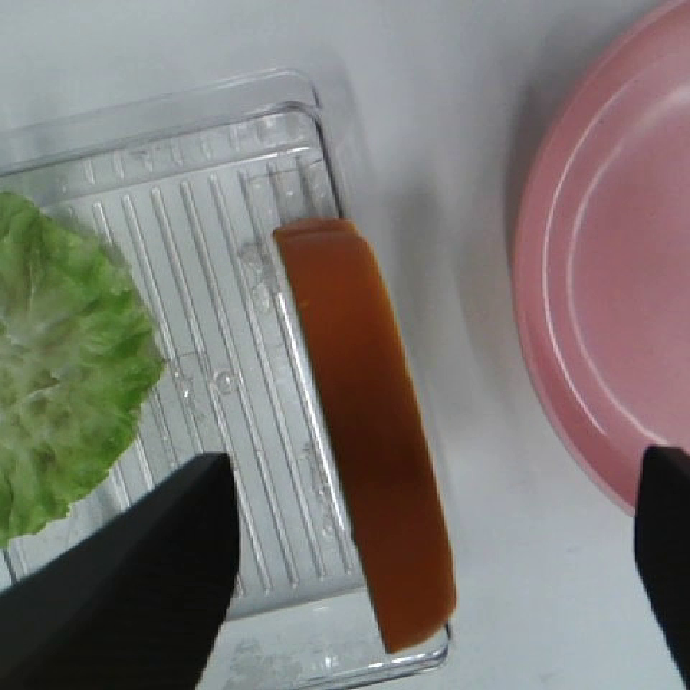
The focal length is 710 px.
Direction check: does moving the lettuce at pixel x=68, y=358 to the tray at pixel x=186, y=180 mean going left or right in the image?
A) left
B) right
B)
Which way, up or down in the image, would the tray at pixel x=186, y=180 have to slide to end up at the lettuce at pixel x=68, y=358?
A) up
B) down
B)
